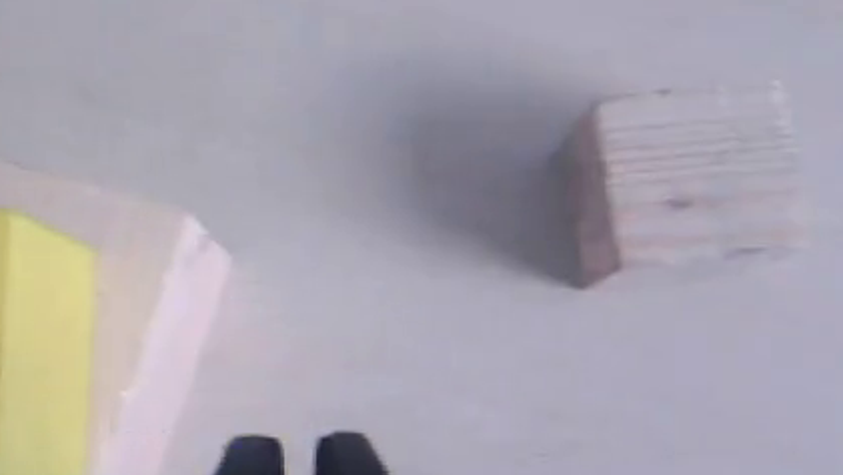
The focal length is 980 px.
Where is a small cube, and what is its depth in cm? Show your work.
Position in the image: (683, 177)
Edges: (670, 92), (698, 264)
Apparent size = sqrt((698 - 670)^2 + (264 - 92)^2) = 174 px
Actual size ≈ 4.9 cm
Depth = focal length * actual size / apparent size = 980 * 4.9 / 174 = 27.6 cm
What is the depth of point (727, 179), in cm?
27.2
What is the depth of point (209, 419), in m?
0.322
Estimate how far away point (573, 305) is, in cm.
31.7
